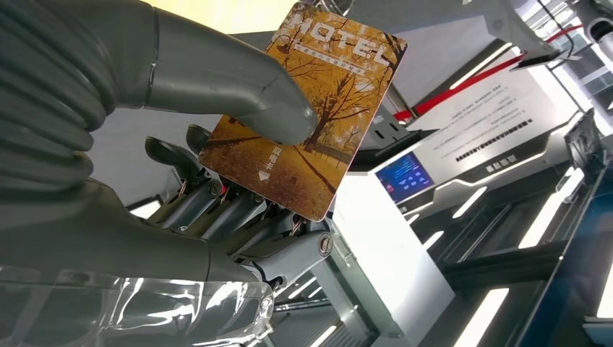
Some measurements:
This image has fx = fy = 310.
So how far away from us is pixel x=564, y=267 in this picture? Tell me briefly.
Pixel x=564, y=267 sits about 261 centimetres away.
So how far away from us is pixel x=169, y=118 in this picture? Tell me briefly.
Pixel x=169, y=118 sits about 210 centimetres away.
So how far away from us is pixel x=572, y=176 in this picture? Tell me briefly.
Pixel x=572, y=176 sits about 368 centimetres away.
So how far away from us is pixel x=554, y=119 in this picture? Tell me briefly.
Pixel x=554, y=119 sits about 546 centimetres away.
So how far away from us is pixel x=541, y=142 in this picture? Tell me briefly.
Pixel x=541, y=142 sits about 560 centimetres away.
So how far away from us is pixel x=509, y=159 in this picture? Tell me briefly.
Pixel x=509, y=159 sits about 591 centimetres away.
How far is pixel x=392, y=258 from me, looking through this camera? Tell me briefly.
Maybe 329 centimetres.
